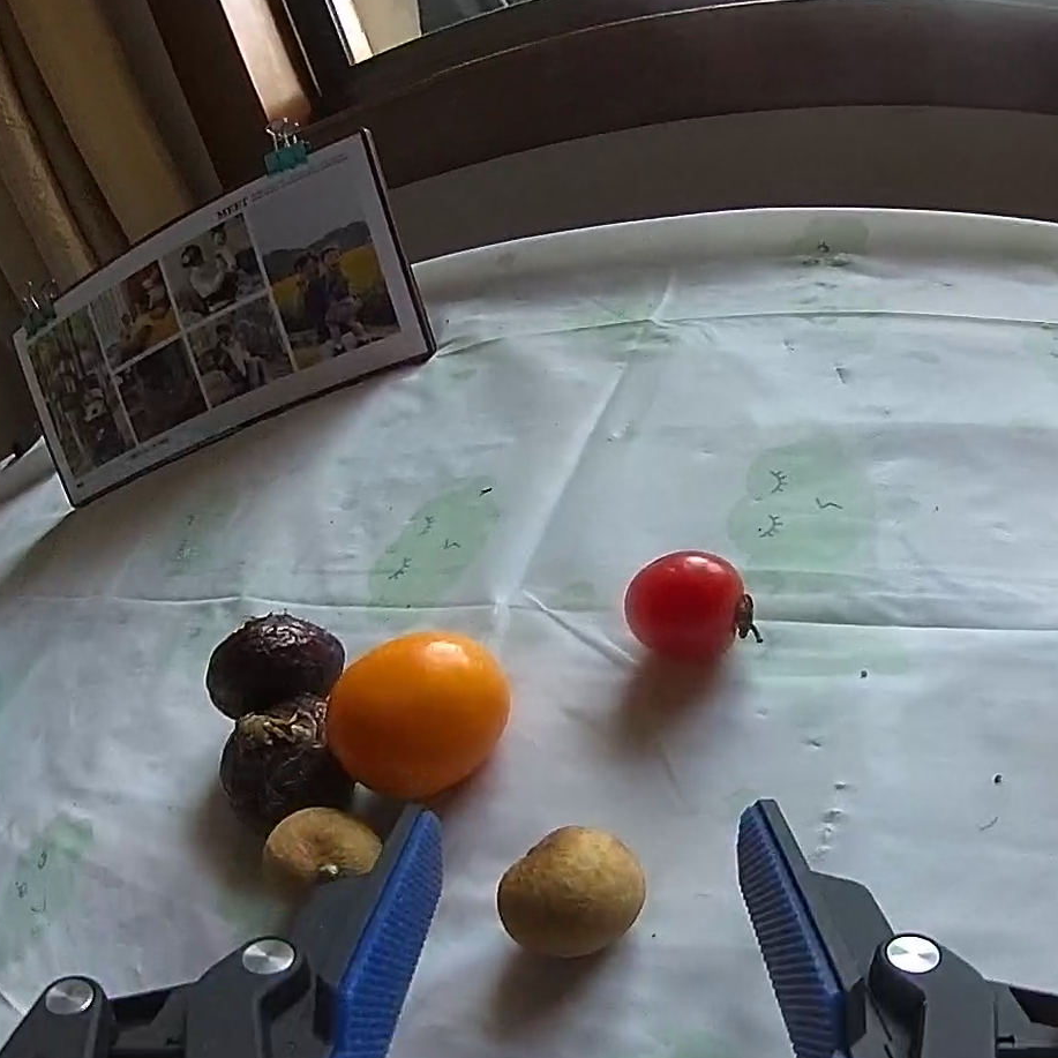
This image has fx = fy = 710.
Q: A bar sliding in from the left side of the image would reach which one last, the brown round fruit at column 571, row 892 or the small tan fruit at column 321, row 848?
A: the brown round fruit
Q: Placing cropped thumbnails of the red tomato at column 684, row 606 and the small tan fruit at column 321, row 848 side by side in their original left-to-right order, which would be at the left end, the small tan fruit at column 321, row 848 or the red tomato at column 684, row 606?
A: the small tan fruit
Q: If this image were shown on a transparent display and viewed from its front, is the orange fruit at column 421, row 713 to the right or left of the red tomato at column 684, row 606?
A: left
